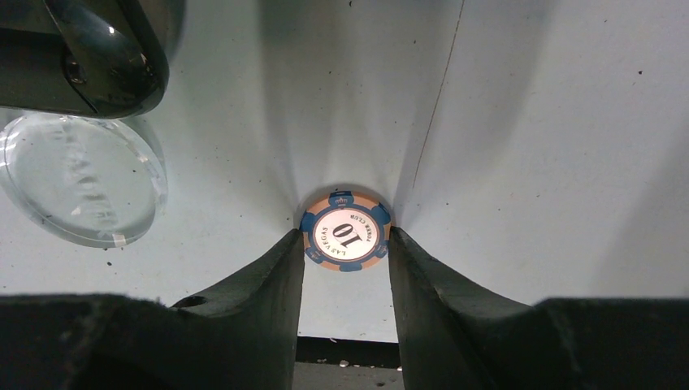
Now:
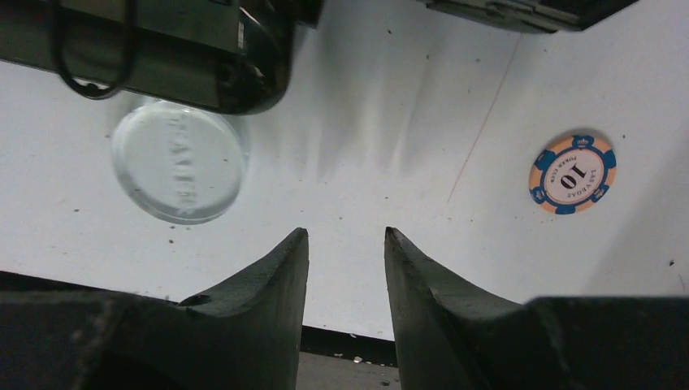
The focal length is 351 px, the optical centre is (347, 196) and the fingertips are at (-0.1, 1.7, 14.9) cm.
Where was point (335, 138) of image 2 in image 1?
[258, 126]
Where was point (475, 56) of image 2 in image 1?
out of view
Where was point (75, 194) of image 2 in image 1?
out of view
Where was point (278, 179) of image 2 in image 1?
[203, 184]
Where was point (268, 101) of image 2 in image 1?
[154, 93]
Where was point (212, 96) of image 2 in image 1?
[76, 98]
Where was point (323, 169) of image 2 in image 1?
[253, 165]
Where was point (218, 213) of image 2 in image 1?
[143, 231]
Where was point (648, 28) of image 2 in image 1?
out of view
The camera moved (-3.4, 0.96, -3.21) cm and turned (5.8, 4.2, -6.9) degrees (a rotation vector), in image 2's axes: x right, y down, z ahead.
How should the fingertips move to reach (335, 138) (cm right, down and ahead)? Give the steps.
Match in image 1: (258, 126)
Lens distortion: small
Corrected for the turn = (258, 126) rotated by (-5.8, -4.2, 6.9) degrees = (239, 150)
Parallax in x = 239 − 335 = -96 px
Pixels from centre = 239 − 347 = -108 px
Depth = (focal length × move right − pixels from centre × move ahead) / parallax = (351 × (-3.4) − (-108) × (-3.21)) / (-96) = (-1193.4 − 346.68) / (-96) = -1540.08 / (-96) = 16.0 cm
Right of the camera = (x − centre x) × depth / focal length = (335 − 347) × 16.0 / 351 = -0.5 cm
Down from the camera = (y − centre y) × depth / focal length = (138 − 196) × 16.0 / 351 = -2.6 cm
Offset = (right, down, depth) − fingertips = (-0.5, -2.6, 16.0) − (-0.1, 1.7, 14.9) = (-0.4, -4.3, 1.1) cm
Between the fingers? no
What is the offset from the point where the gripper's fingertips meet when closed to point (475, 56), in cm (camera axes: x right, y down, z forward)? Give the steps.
Match in image 1: out of view, so can't triangulate
Depth by eye ≈ 14.6 cm
Right of the camera = (x − centre x) × depth / focal length = (475 − 347) × 14.6 / 351 = 5.3 cm
Down from the camera = (y − centre y) × depth / focal length = (56 − 196) × 14.6 / 351 = -5.8 cm
Offset = (right, down, depth) − fingertips = (5.3, -5.8, 14.6) − (-0.1, 1.7, 14.9) = (5.4, -7.5, -0.3) cm
Between the fingers? no
